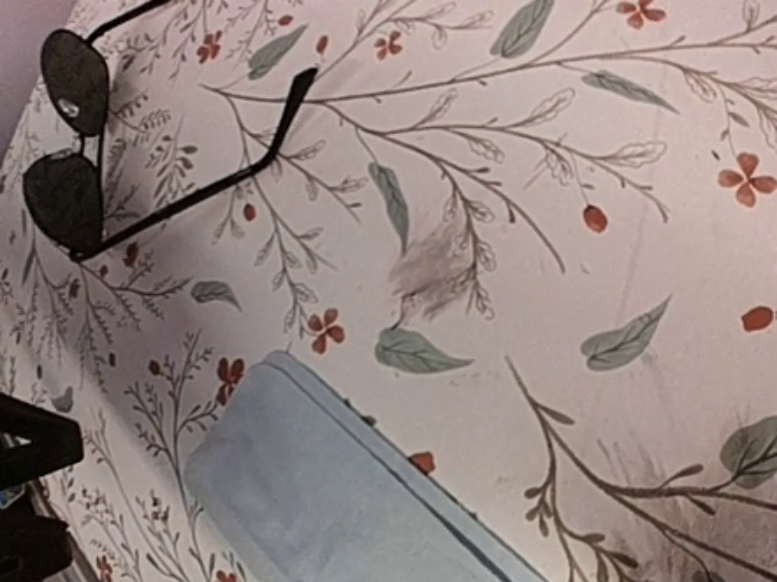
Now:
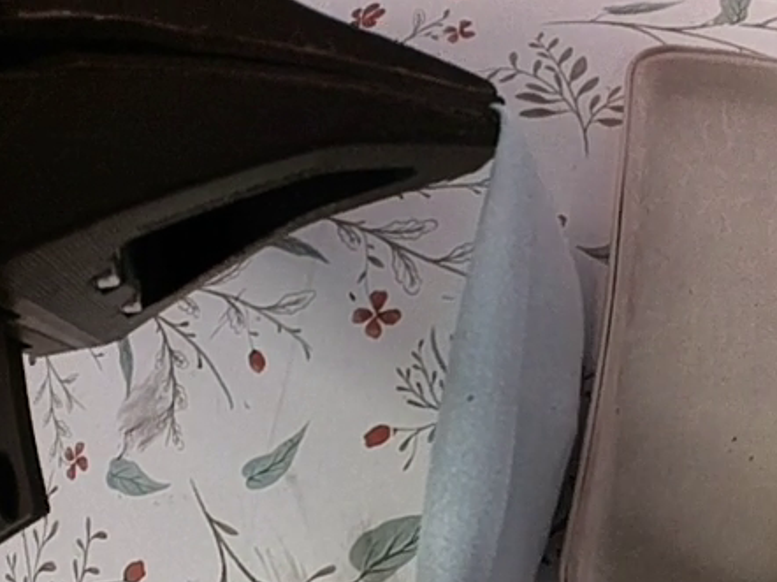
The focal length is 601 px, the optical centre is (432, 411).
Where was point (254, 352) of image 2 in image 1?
[589, 208]
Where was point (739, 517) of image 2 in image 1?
out of view
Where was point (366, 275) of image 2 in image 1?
[729, 133]
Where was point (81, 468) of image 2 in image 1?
[335, 340]
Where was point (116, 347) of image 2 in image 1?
[380, 194]
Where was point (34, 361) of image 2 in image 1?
[252, 212]
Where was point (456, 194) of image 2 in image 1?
out of view
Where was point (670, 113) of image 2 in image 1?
out of view
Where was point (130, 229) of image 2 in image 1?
moved
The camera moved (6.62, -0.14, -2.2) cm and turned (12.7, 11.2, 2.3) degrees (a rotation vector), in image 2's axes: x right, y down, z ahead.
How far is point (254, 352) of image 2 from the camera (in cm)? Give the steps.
In image 1: (589, 208)
Lens distortion: too large to triangulate
Estimated depth ≈ 18.5 cm
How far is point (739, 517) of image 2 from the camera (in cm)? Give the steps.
In image 1: out of view, so can't triangulate
Estimated depth ≈ 12.8 cm
